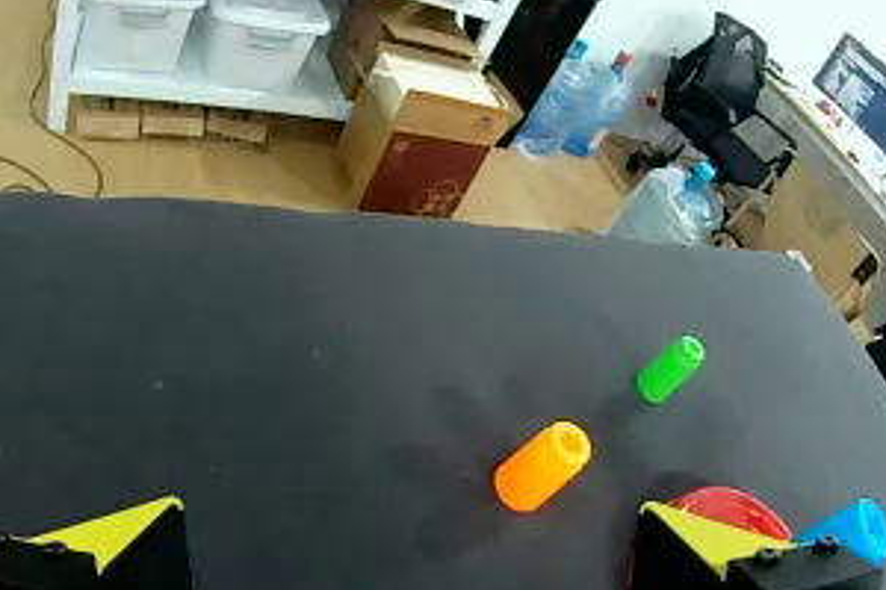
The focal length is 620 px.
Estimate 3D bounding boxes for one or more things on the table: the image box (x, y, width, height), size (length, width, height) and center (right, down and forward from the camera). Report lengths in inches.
1. orange plastic cup: [493, 422, 98, 91], [1.4, 1.2, 1.7], [2.1, 3.7, 12.8] in

